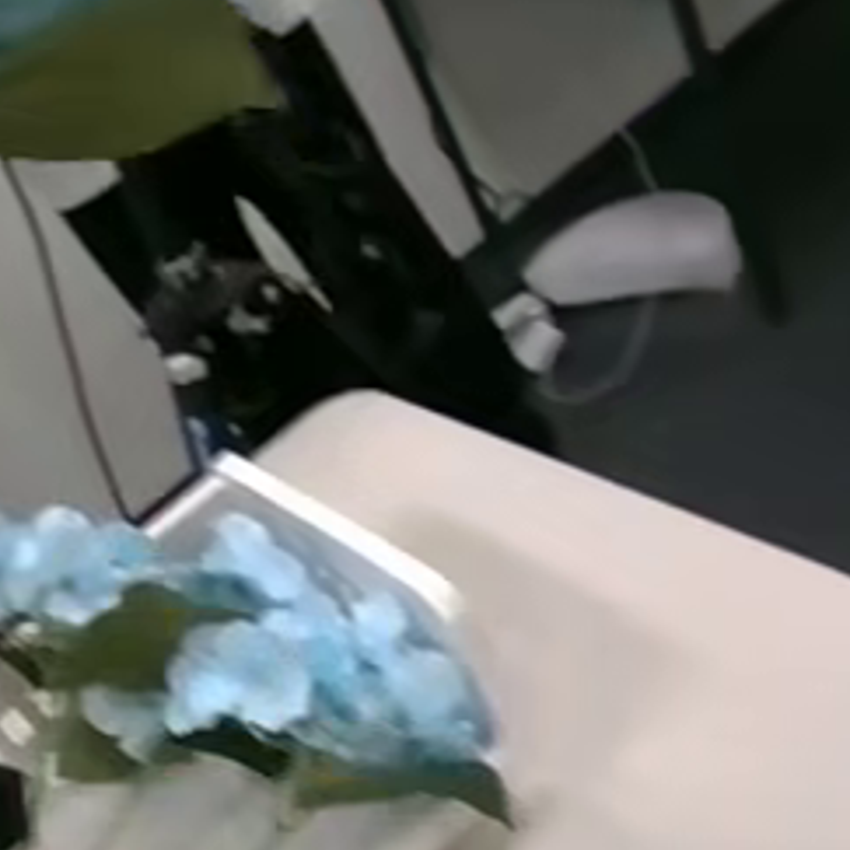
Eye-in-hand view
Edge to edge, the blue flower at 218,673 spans 4.6 cm.
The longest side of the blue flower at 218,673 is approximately 7.0 cm.
